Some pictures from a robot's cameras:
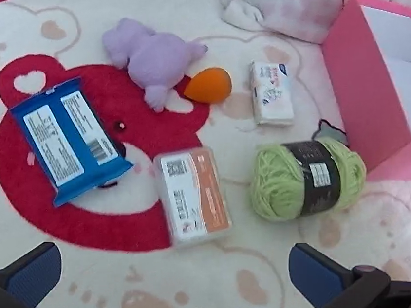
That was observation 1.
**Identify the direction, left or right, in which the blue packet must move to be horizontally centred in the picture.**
Right

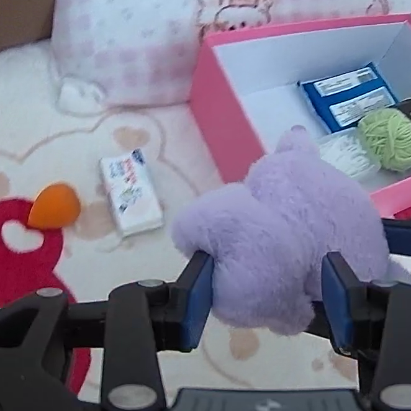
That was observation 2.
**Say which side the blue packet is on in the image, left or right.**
Right

